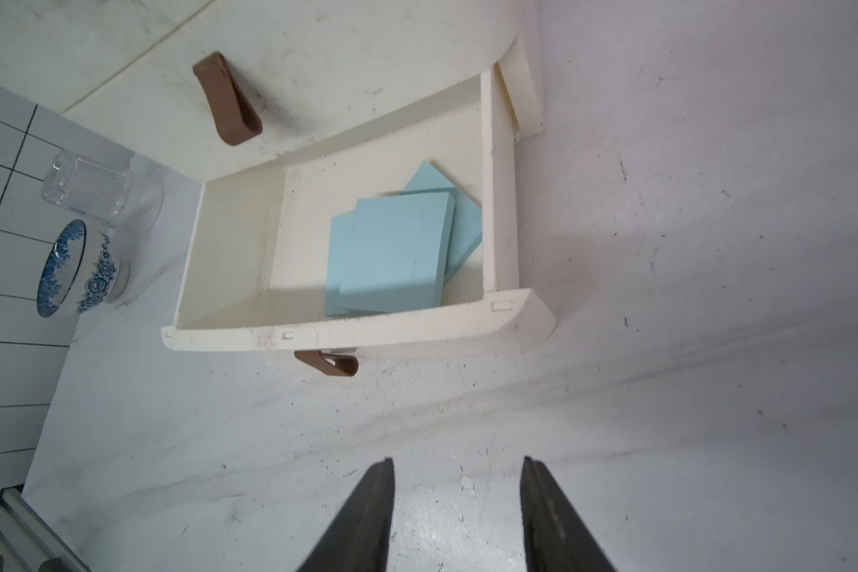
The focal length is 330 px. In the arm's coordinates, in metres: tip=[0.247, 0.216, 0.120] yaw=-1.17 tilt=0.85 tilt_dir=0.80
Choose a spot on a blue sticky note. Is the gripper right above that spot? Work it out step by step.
Blue sticky note: pixel (395, 257)
Going straight down, the gripper lands at: (533, 442)
Offset right in the image ≈ -0.083 m
Offset up in the image ≈ 0.110 m
Image right, in the arm's axes = (cos(yaw), sin(yaw)) = (cos(-1.17), sin(-1.17)) = (0.390, -0.921)
Image up, in the arm's axes = (-sin(yaw), cos(yaw)) = (0.921, 0.390)
Move = offset right · image right + offset up · image up = -0.083 · (0.390, -0.921) + 0.110 · (0.921, 0.390) = (0.069, 0.119) m
Target = tip + move = (0.247, 0.216) + (0.069, 0.119) = (0.316, 0.335) m
Distance to move = √(0.069² + 0.119²) = 0.138 m
Lined up (within 0.02 m)? 0.138 ≥ 0.02, so no
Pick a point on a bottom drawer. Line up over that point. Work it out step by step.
Bottom drawer: pixel (252, 296)
Going straight down, the gripper lands at: (533, 442)
Offset right in the image ≈ -0.232 m
Offset up in the image ≈ 0.101 m
Image right, in the arm's axes = (cos(yaw), sin(yaw)) = (cos(-1.17), sin(-1.17)) = (0.390, -0.921)
Image up, in the arm's axes = (-sin(yaw), cos(yaw)) = (0.921, 0.390)
Move = offset right · image right + offset up · image up = -0.232 · (0.390, -0.921) + 0.101 · (0.921, 0.390) = (0.003, 0.253) m
Target = tip + move = (0.247, 0.216) + (0.003, 0.253) = (0.250, 0.469) m
Distance to move = √(0.003² + 0.253²) = 0.253 m
Already lined up (within 0.02 m)? 0.253 ≥ 0.02, so no
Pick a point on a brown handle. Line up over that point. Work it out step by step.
Brown handle: pixel (238, 125)
Going straight down, the gripper lands at: (533, 442)
Offset right in the image ≈ -0.108 m
Offset up in the image ≈ 0.140 m
Image right, in the arm's axes = (cos(yaw), sin(yaw)) = (cos(-1.17), sin(-1.17)) = (0.390, -0.921)
Image up, in the arm's axes = (-sin(yaw), cos(yaw)) = (0.921, 0.390)
Move = offset right · image right + offset up · image up = -0.108 · (0.390, -0.921) + 0.140 · (0.921, 0.390) = (0.087, 0.154) m
Target = tip + move = (0.247, 0.216) + (0.087, 0.154) = (0.334, 0.370) m
Distance to move = √(0.087² + 0.154²) = 0.177 m
Already lined up (within 0.02 m)? 0.177 ≥ 0.02, so no
